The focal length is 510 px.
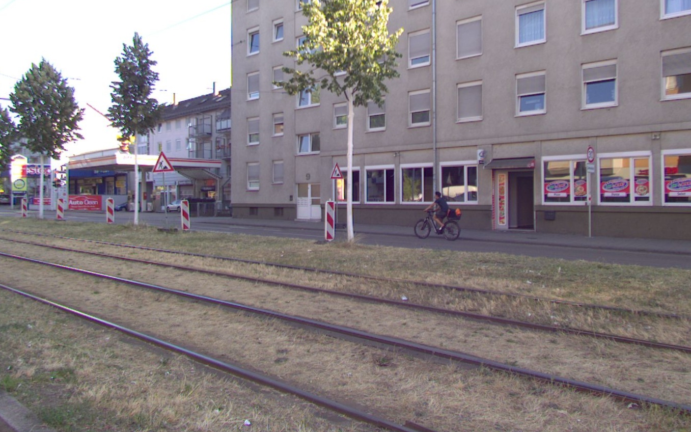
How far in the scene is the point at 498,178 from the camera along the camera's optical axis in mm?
21087

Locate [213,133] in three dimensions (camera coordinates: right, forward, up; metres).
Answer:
(-15.57, 59.07, 9.46)

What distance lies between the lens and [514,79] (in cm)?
2031

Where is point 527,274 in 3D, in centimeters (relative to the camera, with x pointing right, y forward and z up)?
(306, 865, -95)

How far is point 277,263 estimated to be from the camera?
427 inches

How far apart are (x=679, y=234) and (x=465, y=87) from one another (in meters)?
9.61

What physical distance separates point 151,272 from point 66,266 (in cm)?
214

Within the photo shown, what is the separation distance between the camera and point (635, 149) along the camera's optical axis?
1776 cm

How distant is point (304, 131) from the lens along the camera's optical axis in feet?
91.7

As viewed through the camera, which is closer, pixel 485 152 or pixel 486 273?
pixel 486 273

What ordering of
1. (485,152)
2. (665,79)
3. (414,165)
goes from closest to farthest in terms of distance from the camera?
1. (665,79)
2. (485,152)
3. (414,165)

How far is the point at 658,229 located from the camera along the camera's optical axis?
1745 cm

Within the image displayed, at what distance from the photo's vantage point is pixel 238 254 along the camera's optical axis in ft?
40.9

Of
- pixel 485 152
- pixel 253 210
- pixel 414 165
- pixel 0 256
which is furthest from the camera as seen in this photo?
pixel 253 210

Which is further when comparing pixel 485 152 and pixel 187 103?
pixel 187 103

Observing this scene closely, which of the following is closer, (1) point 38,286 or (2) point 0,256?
(1) point 38,286

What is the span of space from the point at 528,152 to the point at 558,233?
10.6 feet

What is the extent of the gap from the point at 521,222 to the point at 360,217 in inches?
302

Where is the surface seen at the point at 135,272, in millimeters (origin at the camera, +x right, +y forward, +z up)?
(-4023, 9756, -1038)

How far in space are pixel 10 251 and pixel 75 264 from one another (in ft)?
14.1

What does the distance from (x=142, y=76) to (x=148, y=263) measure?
11251mm

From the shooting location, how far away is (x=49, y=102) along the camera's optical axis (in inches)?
1007

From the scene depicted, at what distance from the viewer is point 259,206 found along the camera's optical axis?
30308 millimetres
